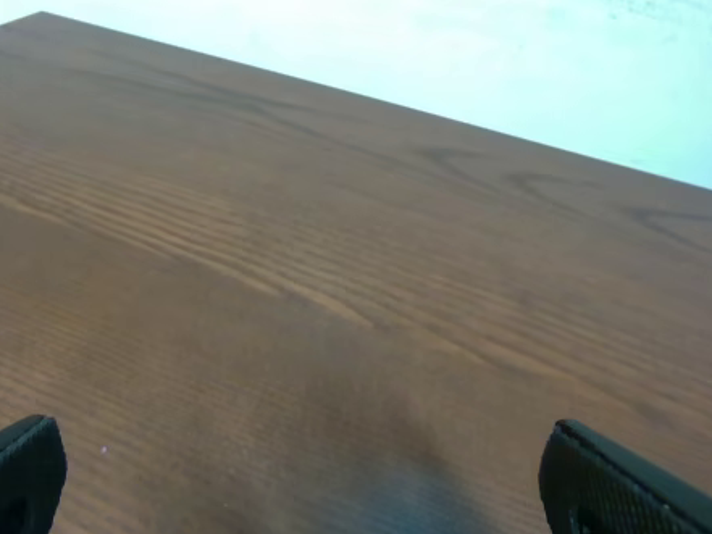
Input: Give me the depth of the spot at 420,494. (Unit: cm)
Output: approximately 25.6 cm
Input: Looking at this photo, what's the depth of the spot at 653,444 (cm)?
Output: approximately 31.1 cm
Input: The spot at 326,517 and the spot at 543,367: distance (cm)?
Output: approximately 17.1 cm
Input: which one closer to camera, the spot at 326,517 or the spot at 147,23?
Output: the spot at 326,517
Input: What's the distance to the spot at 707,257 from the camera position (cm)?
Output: approximately 48.2 cm
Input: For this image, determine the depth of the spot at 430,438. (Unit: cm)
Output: approximately 28.1 cm
